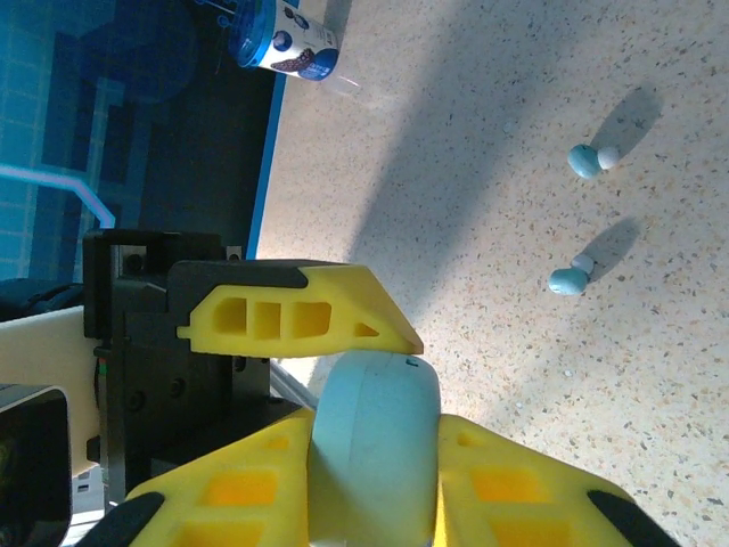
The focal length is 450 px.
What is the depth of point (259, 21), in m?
0.490
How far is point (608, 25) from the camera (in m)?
0.263
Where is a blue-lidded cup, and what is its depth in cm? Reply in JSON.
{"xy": [275, 37], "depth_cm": 49.3}
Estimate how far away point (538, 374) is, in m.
0.277
